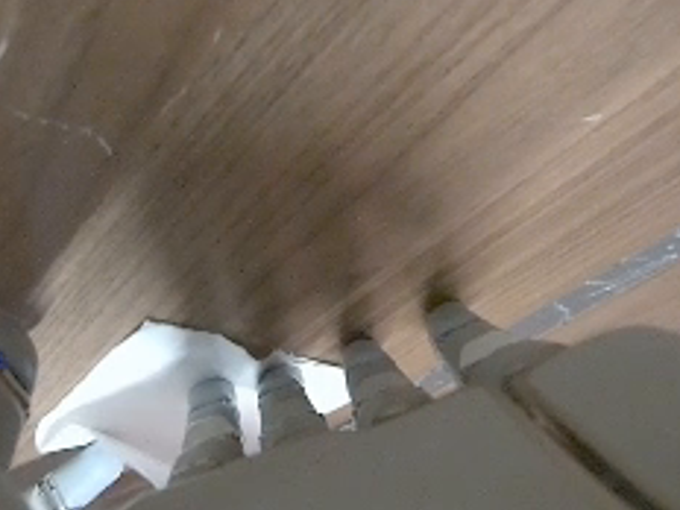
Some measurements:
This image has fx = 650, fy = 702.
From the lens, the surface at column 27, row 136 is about 8.0 cm away.
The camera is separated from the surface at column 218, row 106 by 8.7 cm.
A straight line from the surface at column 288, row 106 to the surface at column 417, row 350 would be 7.7 cm long.
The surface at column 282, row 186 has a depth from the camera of 10.3 cm.
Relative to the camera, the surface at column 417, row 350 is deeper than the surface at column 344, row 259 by 3.1 cm.
